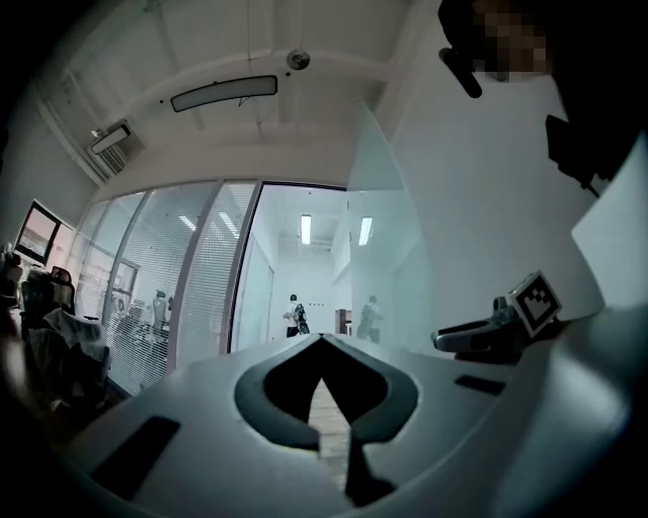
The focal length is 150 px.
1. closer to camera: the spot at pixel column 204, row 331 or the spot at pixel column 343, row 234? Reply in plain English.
I'd say the spot at pixel column 204, row 331.
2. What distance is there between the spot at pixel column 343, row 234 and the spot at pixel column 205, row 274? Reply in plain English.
Looks like 3.25 m.
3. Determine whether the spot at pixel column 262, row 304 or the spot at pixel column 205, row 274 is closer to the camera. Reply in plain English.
The closer one is the spot at pixel column 205, row 274.
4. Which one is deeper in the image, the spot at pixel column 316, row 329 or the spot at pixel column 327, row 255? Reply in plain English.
The farther one is the spot at pixel column 327, row 255.
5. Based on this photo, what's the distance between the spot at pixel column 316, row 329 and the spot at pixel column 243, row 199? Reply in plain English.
They're about 4.09 m apart.
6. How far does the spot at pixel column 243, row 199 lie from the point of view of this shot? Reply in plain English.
About 1.27 m.
